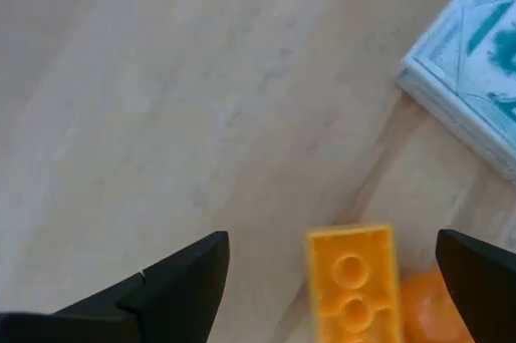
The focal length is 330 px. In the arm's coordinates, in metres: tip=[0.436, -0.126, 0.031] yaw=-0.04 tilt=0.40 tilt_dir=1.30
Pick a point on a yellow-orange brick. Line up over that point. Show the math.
Yellow-orange brick: at (353, 291)
Where the gripper would land: (325, 236)
Gap right in the picture ≈ 0.011 m
Gap up in the picture ≈ -0.022 m
Picture right, in the arm's axes = (cos(yaw), sin(yaw)) = (cos(-0.04), sin(-0.04)) = (0.999, -0.040)
Picture up, in the arm's axes = (-sin(yaw), cos(yaw)) = (0.040, 0.999)
Move = gap right · picture right + gap up · picture up = 0.011 · (0.999, -0.040) + (-0.022) · (0.040, 0.999) = (0.010, -0.022) m
Goal = tip + move = (0.436, -0.126) + (0.010, -0.022) = (0.446, -0.148) m
Distance to move = √(0.010² + (-0.022)²) = 0.024 m
Lined up to begin with (within 0.02 m)? 0.024 ≥ 0.02, so no
